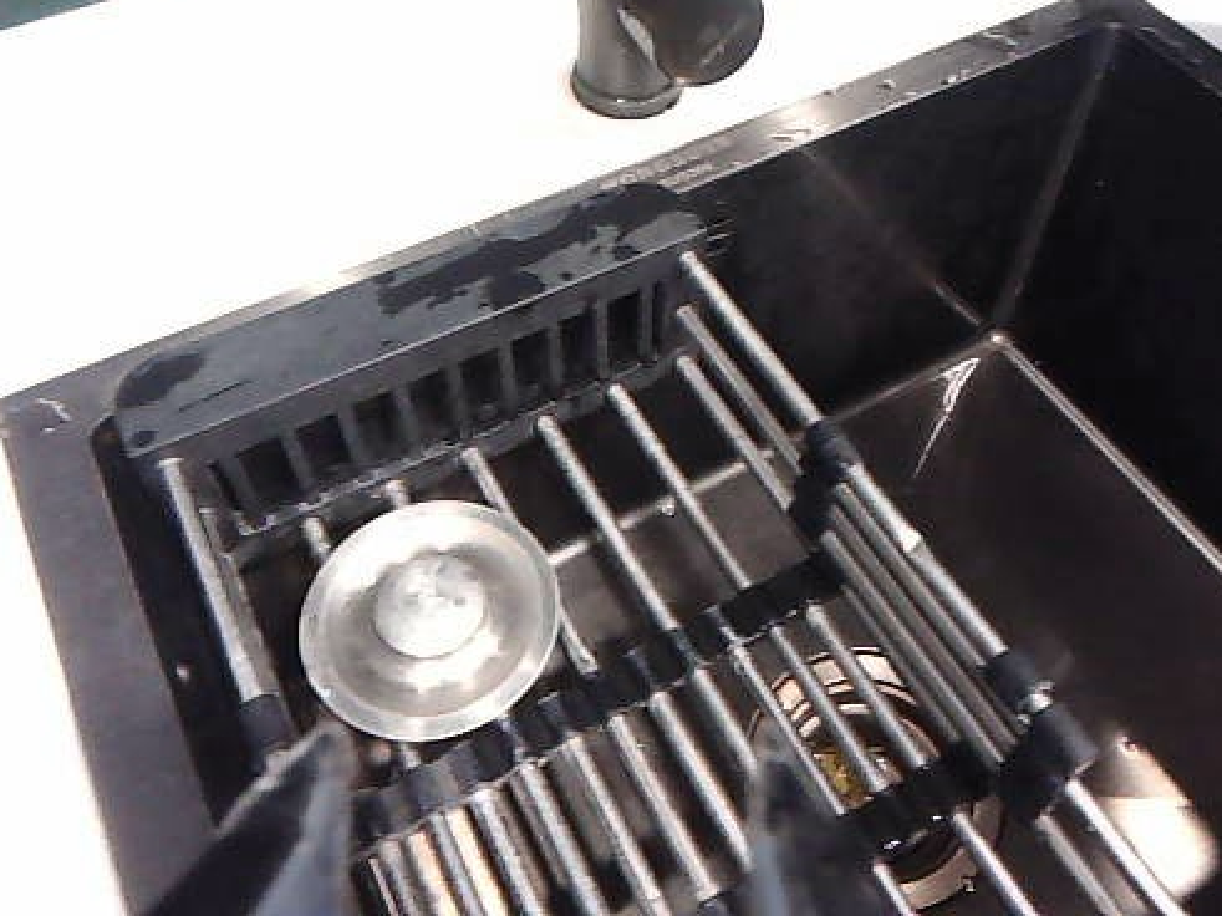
Suppose the picture is drawn on a screen starting at its top row. Which shows up first, the faucet or the round metal drain strainer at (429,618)?
the faucet
If the faucet is dragged toward the round metal drain strainer, which side of the faucet leads, left or right?
left
If the round metal drain strainer rolls and bumps the faucet, does the faucet get pushed left or right as the camera sees it?
right
